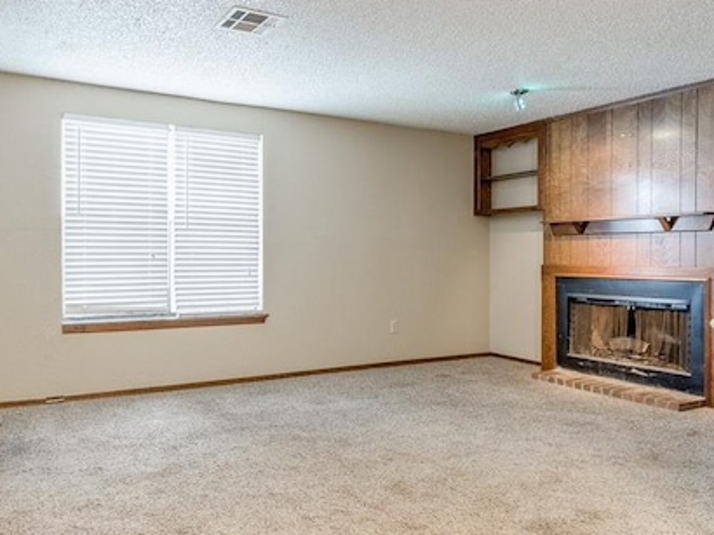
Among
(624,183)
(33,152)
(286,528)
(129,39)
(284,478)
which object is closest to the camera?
(286,528)

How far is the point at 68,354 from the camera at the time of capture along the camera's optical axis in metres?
4.53

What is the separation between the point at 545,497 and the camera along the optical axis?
2845 millimetres

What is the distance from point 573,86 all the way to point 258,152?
2.51 m

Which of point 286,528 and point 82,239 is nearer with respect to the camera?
point 286,528

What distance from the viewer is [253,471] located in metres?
3.10

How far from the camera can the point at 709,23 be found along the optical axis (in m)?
3.46

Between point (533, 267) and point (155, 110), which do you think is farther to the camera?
point (533, 267)

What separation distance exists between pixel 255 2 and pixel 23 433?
109 inches

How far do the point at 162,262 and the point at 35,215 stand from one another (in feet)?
3.21

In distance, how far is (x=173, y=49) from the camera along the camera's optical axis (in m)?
3.79

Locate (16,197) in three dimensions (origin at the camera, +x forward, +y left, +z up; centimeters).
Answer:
(432, 237, 49)

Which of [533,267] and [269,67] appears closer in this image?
[269,67]

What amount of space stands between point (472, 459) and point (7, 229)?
133 inches

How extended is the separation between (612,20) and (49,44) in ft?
10.4

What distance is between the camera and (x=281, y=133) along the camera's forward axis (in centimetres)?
546

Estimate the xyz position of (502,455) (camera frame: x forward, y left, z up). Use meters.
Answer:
(3.42, -0.75, -0.98)

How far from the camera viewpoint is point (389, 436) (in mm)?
3759

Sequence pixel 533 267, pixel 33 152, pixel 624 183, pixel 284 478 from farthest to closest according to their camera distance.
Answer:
pixel 533 267, pixel 624 183, pixel 33 152, pixel 284 478

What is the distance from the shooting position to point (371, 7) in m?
3.20

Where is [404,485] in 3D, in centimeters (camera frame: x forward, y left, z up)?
(296, -21, -99)

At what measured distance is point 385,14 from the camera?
3.29 meters

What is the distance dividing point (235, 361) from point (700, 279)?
139 inches
